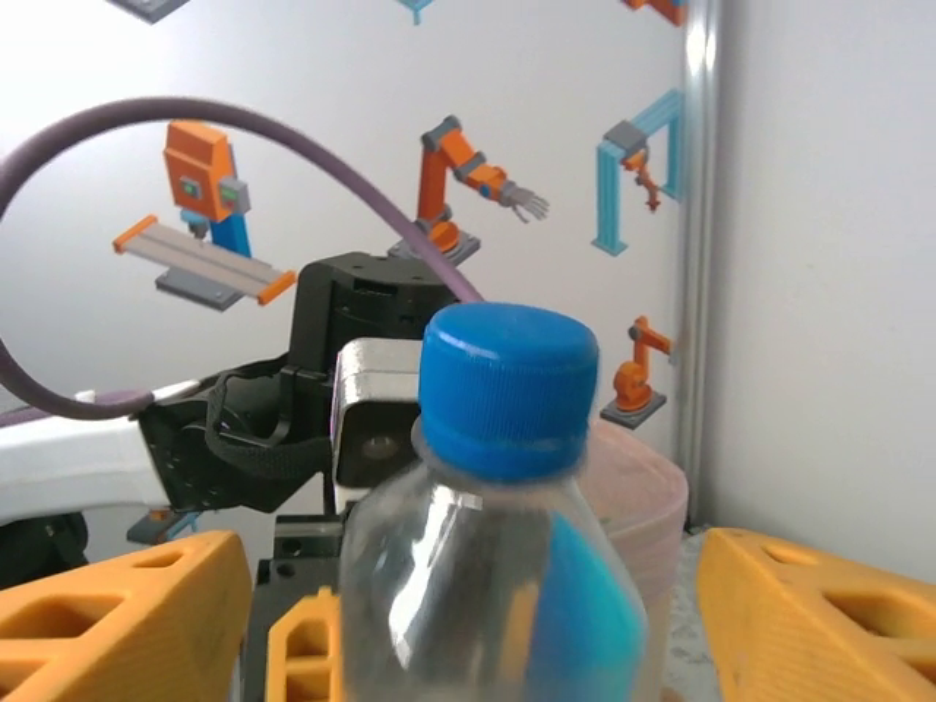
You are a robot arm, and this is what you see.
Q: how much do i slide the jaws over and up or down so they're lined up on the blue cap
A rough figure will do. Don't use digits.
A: zero centimetres right, three centimetres up
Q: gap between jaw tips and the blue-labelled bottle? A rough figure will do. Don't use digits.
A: one centimetre
